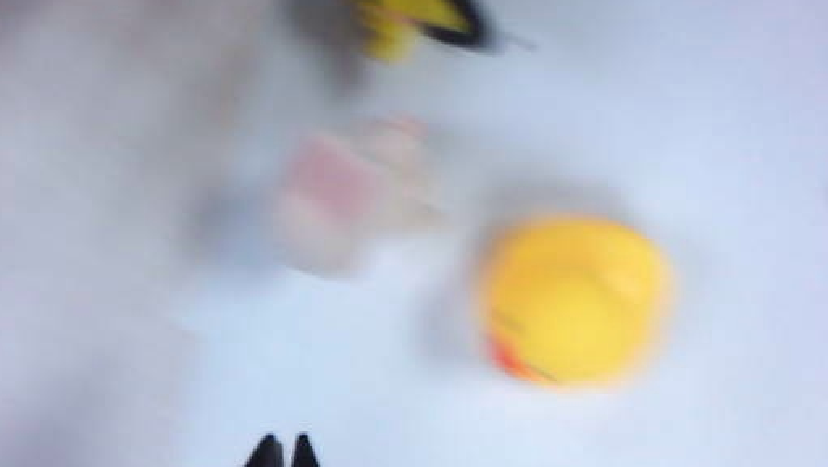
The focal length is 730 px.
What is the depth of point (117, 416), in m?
0.202
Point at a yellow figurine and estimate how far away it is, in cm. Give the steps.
Location: (573, 286)
Endpoints: (483, 300), (665, 300)
Size in pixels = 665 − 483 = 182 px
Physical size ≈ 4.4 cm
Depth = focal length × physical size / size in pixels = 730 × 4.4 / 182 = 17.6 cm
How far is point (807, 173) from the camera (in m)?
0.217
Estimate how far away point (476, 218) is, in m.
0.216
